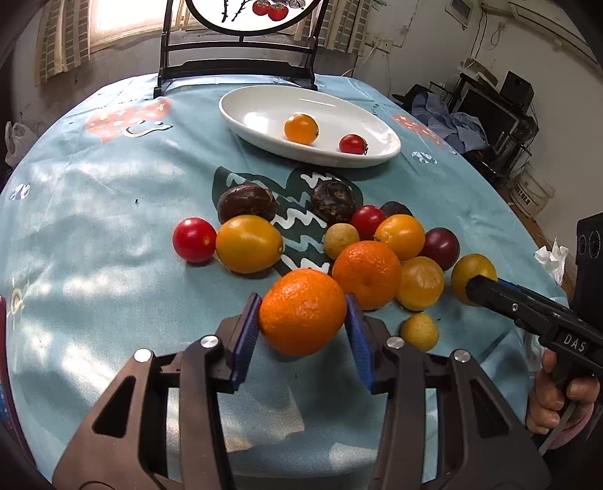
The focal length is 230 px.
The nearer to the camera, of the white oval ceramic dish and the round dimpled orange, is the round dimpled orange.
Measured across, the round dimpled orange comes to 1.5 in.
